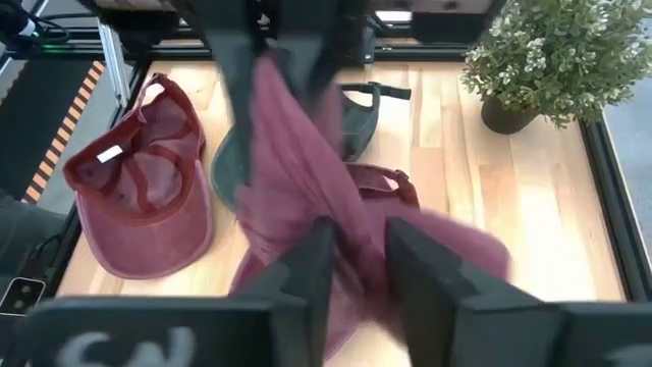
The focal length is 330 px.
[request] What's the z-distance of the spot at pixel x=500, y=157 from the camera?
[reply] 46.6cm
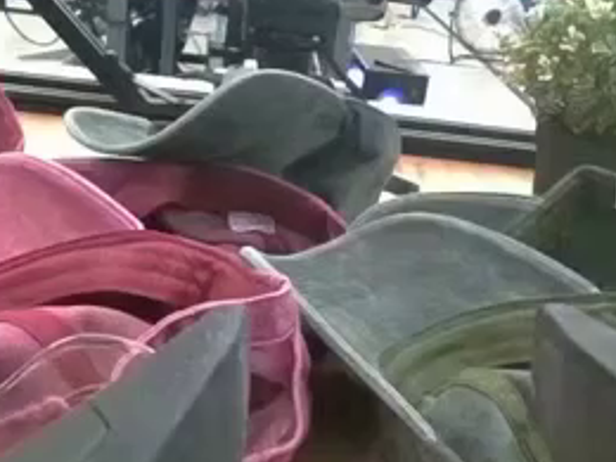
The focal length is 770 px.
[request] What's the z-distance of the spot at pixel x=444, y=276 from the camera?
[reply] 39.6cm
